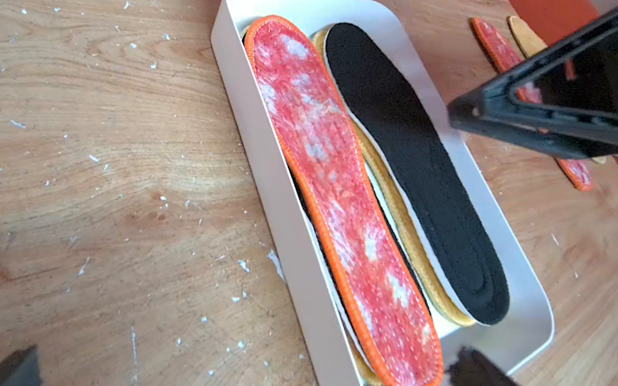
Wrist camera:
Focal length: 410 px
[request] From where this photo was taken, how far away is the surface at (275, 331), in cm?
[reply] about 23 cm
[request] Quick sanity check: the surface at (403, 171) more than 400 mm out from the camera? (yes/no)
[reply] no
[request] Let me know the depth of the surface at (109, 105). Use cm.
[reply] about 21 cm
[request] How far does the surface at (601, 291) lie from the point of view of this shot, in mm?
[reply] about 474 mm
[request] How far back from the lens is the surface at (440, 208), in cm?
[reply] about 32 cm
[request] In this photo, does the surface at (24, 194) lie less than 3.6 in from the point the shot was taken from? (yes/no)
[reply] no
